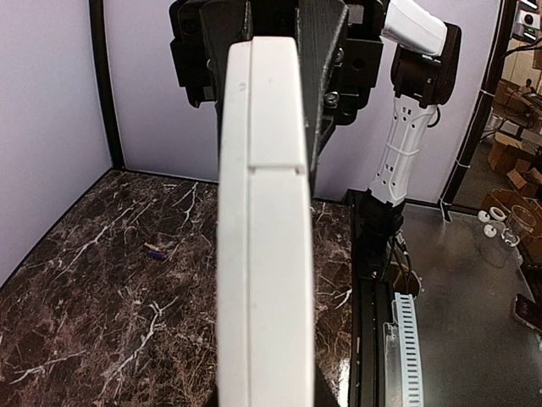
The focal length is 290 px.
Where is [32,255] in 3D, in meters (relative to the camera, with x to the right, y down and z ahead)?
(-0.534, 0.117, 0.516)

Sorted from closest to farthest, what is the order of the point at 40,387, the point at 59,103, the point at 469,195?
the point at 40,387 → the point at 59,103 → the point at 469,195

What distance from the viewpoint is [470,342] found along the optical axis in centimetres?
41.0

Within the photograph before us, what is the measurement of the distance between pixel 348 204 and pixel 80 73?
810 millimetres

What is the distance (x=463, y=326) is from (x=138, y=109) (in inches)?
38.42

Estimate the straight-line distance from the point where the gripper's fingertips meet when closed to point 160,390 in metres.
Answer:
0.042

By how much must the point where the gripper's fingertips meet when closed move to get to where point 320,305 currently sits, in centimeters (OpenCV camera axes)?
(9.8, 12.6, 40.0)

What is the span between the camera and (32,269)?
0.487 metres

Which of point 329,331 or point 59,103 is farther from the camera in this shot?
point 59,103

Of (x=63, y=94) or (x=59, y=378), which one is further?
(x=63, y=94)

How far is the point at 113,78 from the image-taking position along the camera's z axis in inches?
28.49

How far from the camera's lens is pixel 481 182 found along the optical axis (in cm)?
246.9

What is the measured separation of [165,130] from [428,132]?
2.359 ft

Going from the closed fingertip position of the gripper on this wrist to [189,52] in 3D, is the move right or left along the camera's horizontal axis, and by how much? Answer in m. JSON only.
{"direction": "left", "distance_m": 0.039}

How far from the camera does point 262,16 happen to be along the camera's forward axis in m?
0.106

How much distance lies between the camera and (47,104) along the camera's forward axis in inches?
21.18

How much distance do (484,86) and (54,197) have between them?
3.652 ft

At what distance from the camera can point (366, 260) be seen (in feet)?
1.858

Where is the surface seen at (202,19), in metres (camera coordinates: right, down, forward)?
(-0.024, -0.073, 0.097)

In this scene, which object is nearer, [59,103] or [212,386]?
[212,386]

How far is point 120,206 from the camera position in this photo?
2.224ft

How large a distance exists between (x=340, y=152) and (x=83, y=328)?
704 mm

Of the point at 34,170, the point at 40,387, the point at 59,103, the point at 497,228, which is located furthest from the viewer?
the point at 497,228

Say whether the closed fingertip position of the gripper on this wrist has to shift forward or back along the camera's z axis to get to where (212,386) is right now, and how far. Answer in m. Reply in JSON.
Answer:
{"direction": "forward", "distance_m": 0.274}

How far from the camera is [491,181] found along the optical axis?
2.522 metres

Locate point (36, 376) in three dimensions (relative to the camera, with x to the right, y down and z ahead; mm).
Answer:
(-375, 284, 317)

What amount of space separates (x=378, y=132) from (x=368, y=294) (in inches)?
15.73
